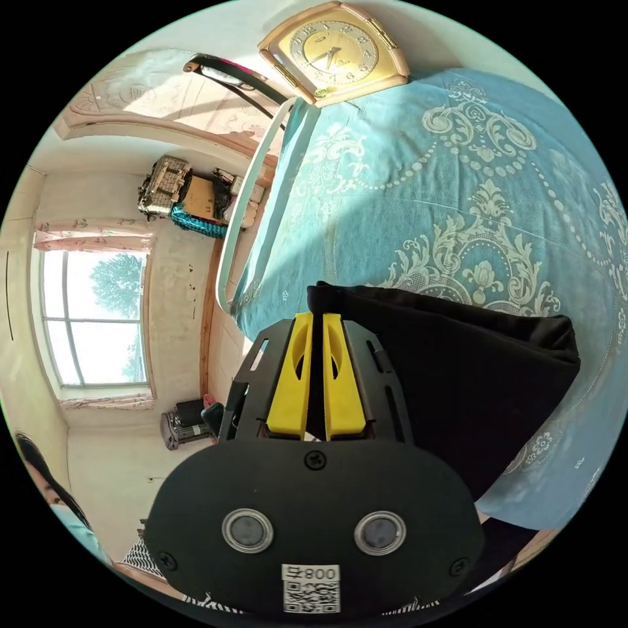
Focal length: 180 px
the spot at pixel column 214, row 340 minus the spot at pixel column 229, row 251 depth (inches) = 87.7
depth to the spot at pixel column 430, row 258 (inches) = 10.3
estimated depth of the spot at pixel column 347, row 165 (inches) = 14.4
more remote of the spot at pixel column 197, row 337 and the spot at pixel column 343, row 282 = spot at pixel column 197, row 337
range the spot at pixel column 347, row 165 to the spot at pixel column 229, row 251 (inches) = 18.1
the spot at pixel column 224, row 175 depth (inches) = 56.7
